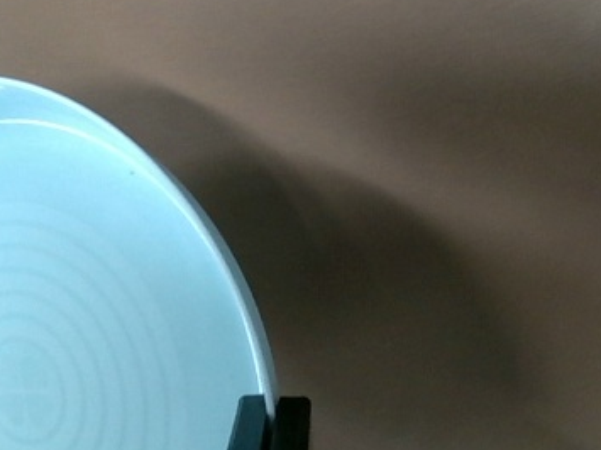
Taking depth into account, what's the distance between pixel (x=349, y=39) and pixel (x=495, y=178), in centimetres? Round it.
Around 6 cm
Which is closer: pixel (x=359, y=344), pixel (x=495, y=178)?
Pixel (x=495, y=178)
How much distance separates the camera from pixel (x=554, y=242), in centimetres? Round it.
Around 18 cm
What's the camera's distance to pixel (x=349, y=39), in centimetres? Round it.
Around 19 cm
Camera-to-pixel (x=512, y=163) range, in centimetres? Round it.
Around 18 cm
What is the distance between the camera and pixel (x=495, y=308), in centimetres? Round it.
Around 19 cm
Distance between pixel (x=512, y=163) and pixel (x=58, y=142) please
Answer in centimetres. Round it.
Around 12 cm
